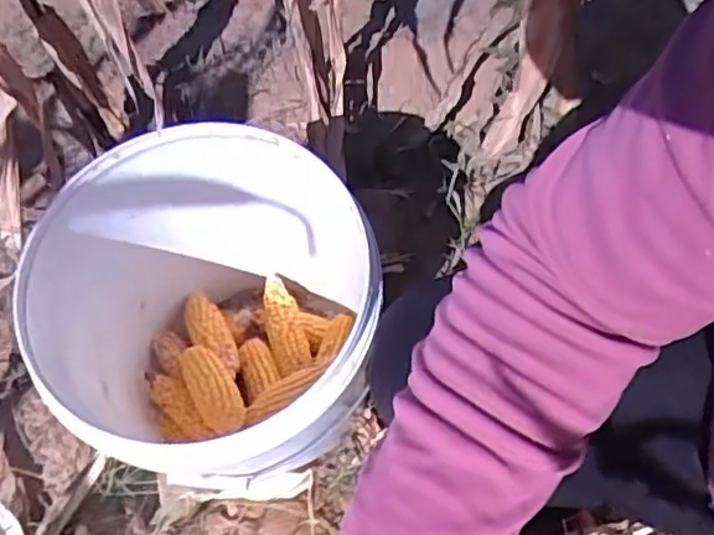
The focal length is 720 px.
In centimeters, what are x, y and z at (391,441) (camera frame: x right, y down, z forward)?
(1.6, 8.0, 33.3)

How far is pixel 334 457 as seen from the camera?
0.896 metres

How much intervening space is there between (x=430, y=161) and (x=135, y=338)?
0.573 m

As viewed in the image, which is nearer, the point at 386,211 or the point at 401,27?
the point at 386,211

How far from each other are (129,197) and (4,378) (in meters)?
0.414

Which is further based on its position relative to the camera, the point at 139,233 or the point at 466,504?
the point at 139,233

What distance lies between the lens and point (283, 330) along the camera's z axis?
89.5 cm

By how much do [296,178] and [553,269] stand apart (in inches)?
16.72

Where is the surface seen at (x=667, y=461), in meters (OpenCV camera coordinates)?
(0.188, 0.118, 0.428)

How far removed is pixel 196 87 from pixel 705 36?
3.962 ft

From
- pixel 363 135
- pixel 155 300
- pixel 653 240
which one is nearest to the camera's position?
pixel 653 240

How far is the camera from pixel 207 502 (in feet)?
2.872

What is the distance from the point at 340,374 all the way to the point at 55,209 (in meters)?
0.284

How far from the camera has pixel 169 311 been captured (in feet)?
2.981

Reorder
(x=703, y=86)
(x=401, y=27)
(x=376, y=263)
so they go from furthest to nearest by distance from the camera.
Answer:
(x=401, y=27)
(x=376, y=263)
(x=703, y=86)

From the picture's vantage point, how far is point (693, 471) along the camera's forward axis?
0.430 metres

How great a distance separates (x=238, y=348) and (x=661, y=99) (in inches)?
27.28

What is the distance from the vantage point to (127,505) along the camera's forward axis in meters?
0.863

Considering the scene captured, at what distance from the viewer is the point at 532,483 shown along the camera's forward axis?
1.098 feet

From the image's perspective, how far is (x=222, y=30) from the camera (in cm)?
152.2

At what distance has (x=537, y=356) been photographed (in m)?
0.341

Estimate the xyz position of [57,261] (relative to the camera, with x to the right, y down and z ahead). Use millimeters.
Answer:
(-273, -5, 678)

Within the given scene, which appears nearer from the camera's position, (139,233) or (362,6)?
(139,233)
